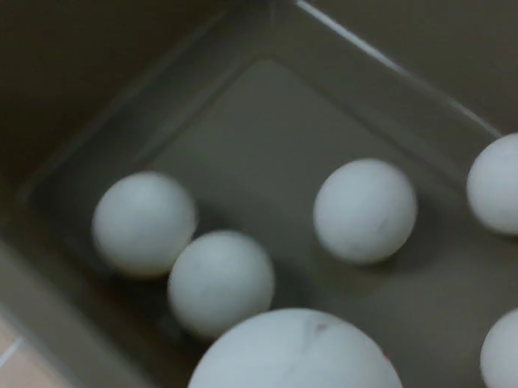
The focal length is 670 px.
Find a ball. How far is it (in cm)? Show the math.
Pixel: (365, 203)
Opposite edges: (341, 259), (389, 164)
Apparent size = √((389 - 341)² + (259 - 164)²) = 106 px
Actual size ≈ 4.1 cm
Depth = focal length × actual size / apparent size = 670 × 4.1 / 106 = 25.9 cm
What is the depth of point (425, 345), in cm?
26.9
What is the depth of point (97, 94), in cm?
30.4
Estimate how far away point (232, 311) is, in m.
0.246
